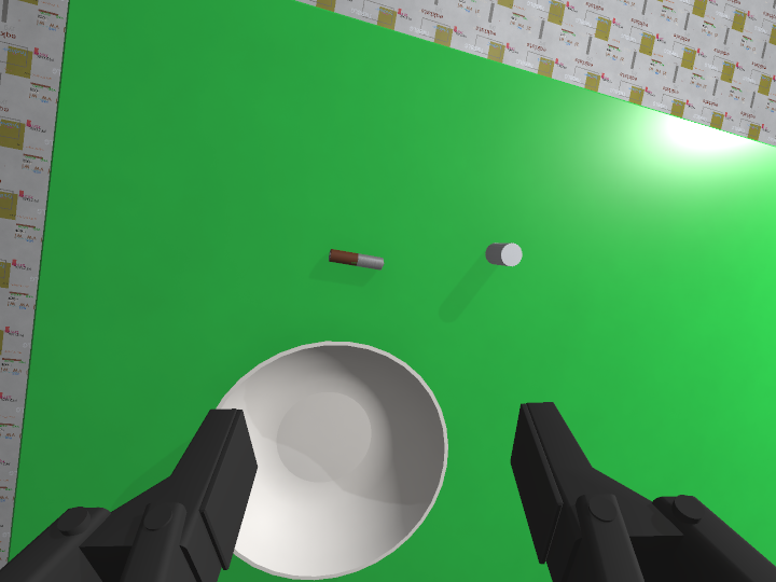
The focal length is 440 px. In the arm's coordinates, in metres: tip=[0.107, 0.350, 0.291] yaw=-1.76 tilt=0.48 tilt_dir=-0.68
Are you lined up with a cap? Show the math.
Cap: pixel (503, 253)
Going straight down, the gripper lands at: (312, 298)
Gap right in the image ≈ 0.156 m
Gap up in the image ≈ 0.032 m
Image right, in the arm's axes = (cos(yaw), sin(yaw)) = (cos(-1.76), sin(-1.76)) = (-0.188, -0.982)
Image up, in the arm's axes = (-sin(yaw), cos(yaw)) = (0.982, -0.188)
Move = gap right × image right + gap up × image up = 0.156 × (-0.188, -0.982) + 0.032 × (0.982, -0.188) = (0.002, -0.159) m
New position = tip + move = (0.107, 0.350) + (0.002, -0.159) = (0.109, 0.191) m
Distance to move = √(0.002² + (-0.159)²) = 0.159 m
Lined up (within 0.02 m)? 0.159 ≥ 0.02, so no
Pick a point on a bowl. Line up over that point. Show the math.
Bowl: pixel (336, 458)
Going straight down, the gripper lands at: (312, 298)
Gap right in the image ≈ 0.014 m
Gap up in the image ≈ -0.140 m
Image right, in the arm's axes = (cos(yaw), sin(yaw)) = (cos(-1.76), sin(-1.76)) = (-0.188, -0.982)
Image up, in the arm's axes = (-sin(yaw), cos(yaw)) = (0.982, -0.188)
Move = gap right × image right + gap up × image up = 0.014 × (-0.188, -0.982) + (-0.140) × (0.982, -0.188) = (-0.140, 0.013) m
New position = tip + move = (0.107, 0.350) + (-0.140, 0.013) = (-0.033, 0.363) m
Distance to move = √((-0.140)² + 0.013²) = 0.141 m
Lined up before the move (within 0.02 m)? 0.141 ≥ 0.02, so no
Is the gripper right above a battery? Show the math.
Battery: pixel (356, 259)
Going straight down, the gripper lands at: (312, 298)
Gap right in the image ≈ 0.036 m
Gap up in the image ≈ 0.031 m
Image right, in the arm's axes = (cos(yaw), sin(yaw)) = (cos(-1.76), sin(-1.76)) = (-0.188, -0.982)
Image up, in the arm's axes = (-sin(yaw), cos(yaw)) = (0.982, -0.188)
Move = gap right × image right + gap up × image up = 0.036 × (-0.188, -0.982) + 0.031 × (0.982, -0.188) = (0.024, -0.041) m
New position = tip + move = (0.107, 0.350) + (0.024, -0.041) = (0.131, 0.309) m
Distance to move = √(0.024² + (-0.041)²) = 0.048 m
Lined up (within 0.02 m)? 0.048 ≥ 0.02, so no
